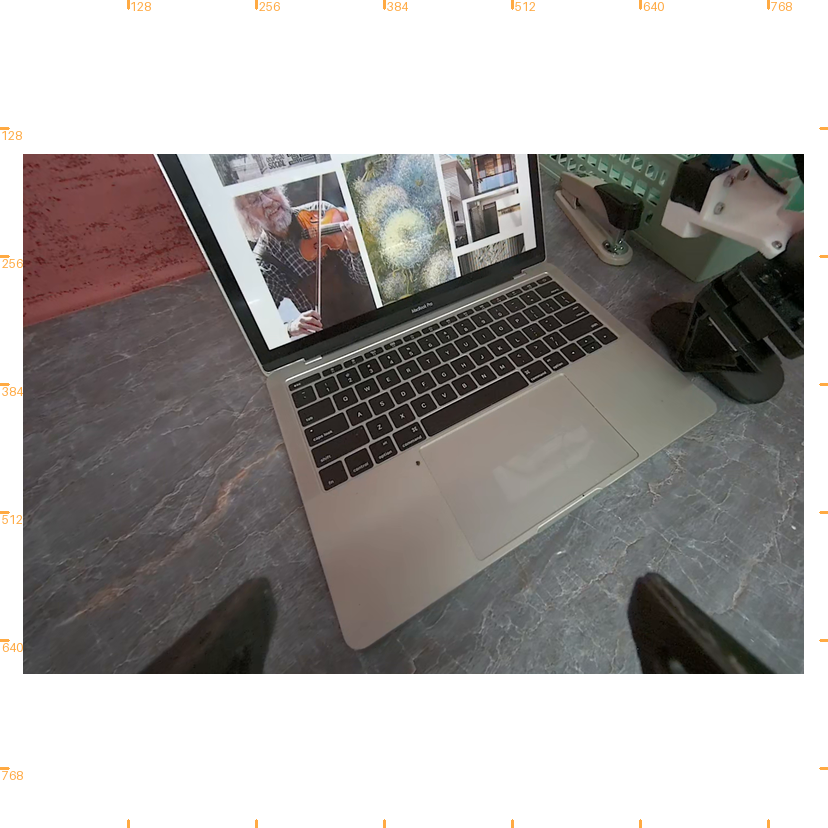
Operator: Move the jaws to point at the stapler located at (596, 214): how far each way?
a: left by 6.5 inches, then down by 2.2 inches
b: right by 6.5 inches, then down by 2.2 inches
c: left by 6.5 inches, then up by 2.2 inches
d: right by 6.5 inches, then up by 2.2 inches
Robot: d: right by 6.5 inches, then up by 2.2 inches
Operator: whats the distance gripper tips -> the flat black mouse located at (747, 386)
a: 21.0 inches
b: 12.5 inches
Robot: b: 12.5 inches
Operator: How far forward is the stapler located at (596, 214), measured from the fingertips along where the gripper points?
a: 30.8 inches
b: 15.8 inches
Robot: b: 15.8 inches
